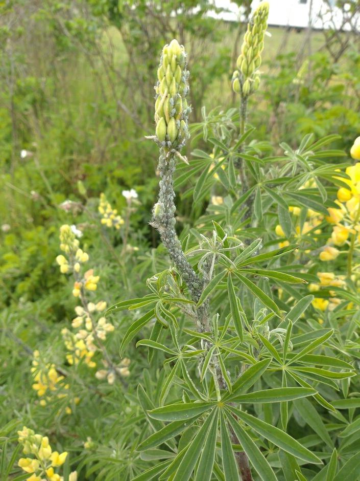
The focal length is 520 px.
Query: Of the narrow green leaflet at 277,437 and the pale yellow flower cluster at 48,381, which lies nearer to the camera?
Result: the narrow green leaflet
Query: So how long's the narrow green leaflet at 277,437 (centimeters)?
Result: 4.8 cm
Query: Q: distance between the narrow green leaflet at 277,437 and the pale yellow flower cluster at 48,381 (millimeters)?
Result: 310 mm
